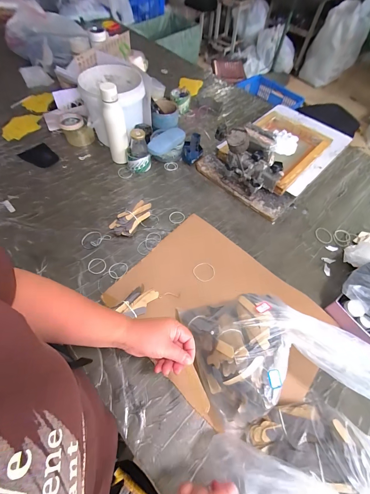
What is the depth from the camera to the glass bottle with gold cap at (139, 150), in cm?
79.7
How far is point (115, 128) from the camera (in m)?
0.730
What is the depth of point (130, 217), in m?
0.657
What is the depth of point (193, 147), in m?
0.831
